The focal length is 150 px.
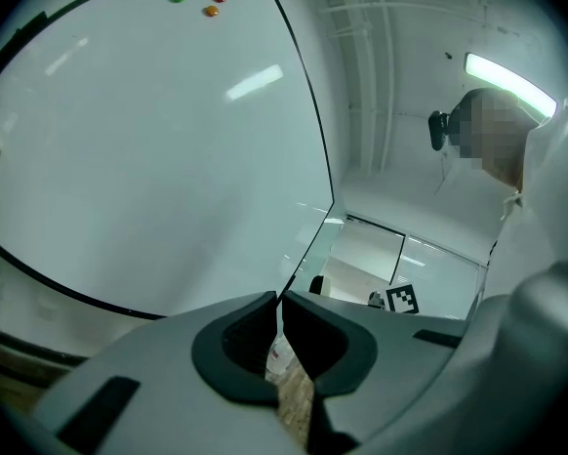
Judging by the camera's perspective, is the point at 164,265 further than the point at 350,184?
No

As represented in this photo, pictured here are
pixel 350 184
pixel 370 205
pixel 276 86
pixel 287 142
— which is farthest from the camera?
pixel 350 184

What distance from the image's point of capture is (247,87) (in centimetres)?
26.3

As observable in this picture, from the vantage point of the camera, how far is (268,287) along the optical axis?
679 millimetres

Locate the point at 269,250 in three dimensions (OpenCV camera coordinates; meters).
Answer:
(-0.055, 0.091, 0.575)

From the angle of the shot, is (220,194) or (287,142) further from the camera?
(287,142)

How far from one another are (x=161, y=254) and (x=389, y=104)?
2458mm

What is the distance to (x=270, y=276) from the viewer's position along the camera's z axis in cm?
65.8

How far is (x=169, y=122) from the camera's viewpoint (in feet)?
0.602

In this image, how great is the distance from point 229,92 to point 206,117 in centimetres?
8.6

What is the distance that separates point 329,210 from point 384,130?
6.255 ft

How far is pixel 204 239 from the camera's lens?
12.98 inches

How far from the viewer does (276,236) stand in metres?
0.581

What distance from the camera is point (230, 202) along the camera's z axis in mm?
358

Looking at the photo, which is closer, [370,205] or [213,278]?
[213,278]

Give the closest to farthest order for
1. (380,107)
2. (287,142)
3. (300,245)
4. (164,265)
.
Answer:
(164,265), (287,142), (300,245), (380,107)

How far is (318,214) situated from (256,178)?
0.544 meters

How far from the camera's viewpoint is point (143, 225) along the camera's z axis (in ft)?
0.693

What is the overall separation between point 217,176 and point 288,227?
38.5 cm

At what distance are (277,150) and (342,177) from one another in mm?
2353

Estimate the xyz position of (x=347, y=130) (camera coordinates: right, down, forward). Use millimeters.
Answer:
(1009, -1500, 1940)

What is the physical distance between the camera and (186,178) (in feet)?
0.824

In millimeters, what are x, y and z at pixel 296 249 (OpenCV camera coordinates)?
(65, 116, 771)
